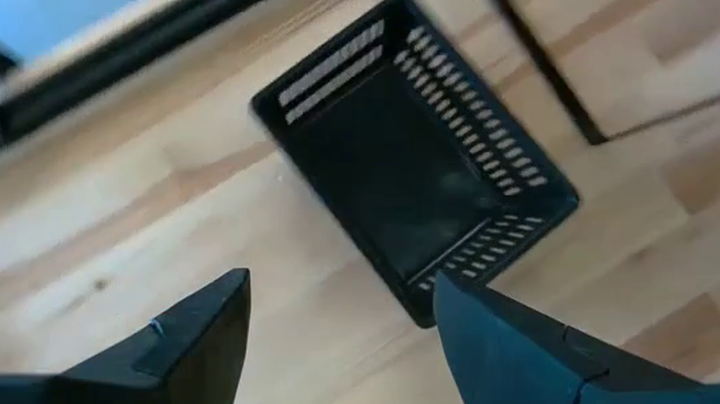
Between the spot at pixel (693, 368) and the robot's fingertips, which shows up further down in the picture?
the spot at pixel (693, 368)
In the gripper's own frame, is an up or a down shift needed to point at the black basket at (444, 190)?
down
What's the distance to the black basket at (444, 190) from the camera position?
about 28.9 centimetres
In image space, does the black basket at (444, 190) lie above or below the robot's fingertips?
above
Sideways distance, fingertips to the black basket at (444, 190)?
7.8 centimetres right
